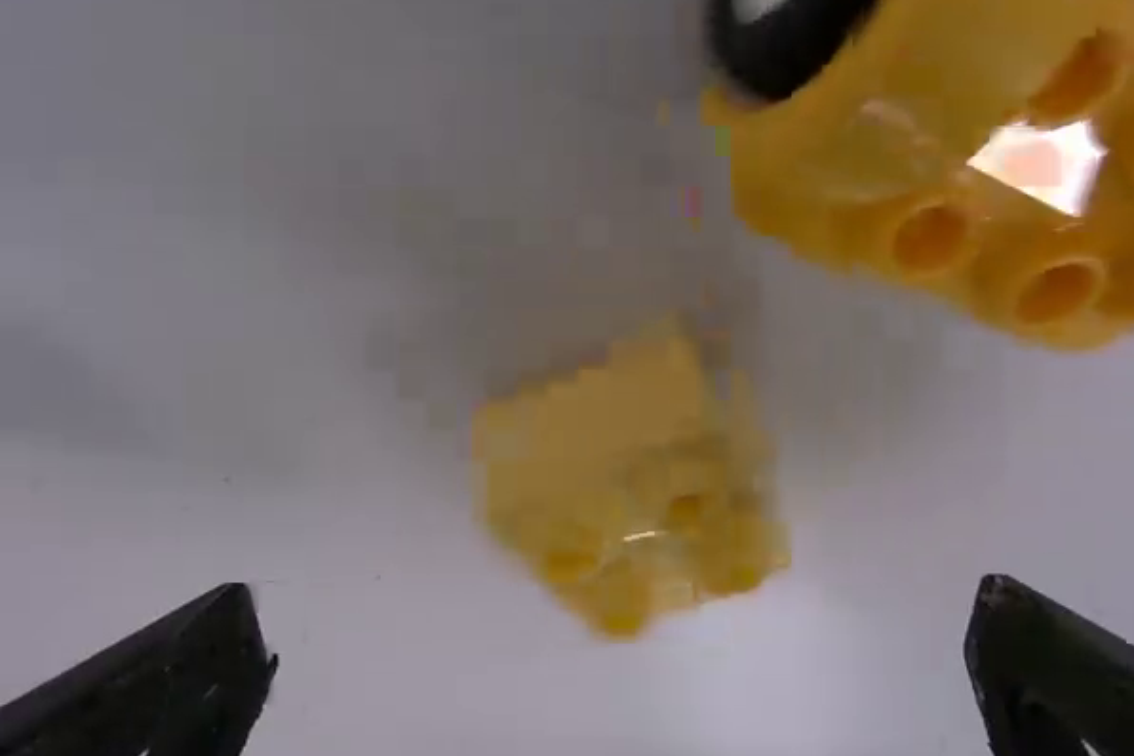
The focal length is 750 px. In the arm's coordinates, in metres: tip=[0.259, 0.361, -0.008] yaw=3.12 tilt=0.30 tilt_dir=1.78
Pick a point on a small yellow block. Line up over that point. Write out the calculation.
Small yellow block: at (619, 480)
Where the gripper would land: (612, 574)
Error right in the image ≈ 0.002 m
Error up in the image ≈ 0.013 m
Image right, in the arm's axes = (cos(yaw), sin(yaw)) = (cos(3.12), sin(3.12)) = (-1.000, 0.022)
Image up, in the arm's axes = (-sin(yaw), cos(yaw)) = (-0.022, -1.000)
Move = error right × image right + error up × image up = 0.002 × (-1.000, 0.022) + 0.013 × (-0.022, -1.000) = (-0.002, -0.013) m
Target = tip + move = (0.259, 0.361) + (-0.002, -0.013) = (0.257, 0.348) m
Distance to move = √((-0.002)² + (-0.013)²) = 0.013 m
Lined up already (within 0.02 m)? 0.013 < 0.02, so yes
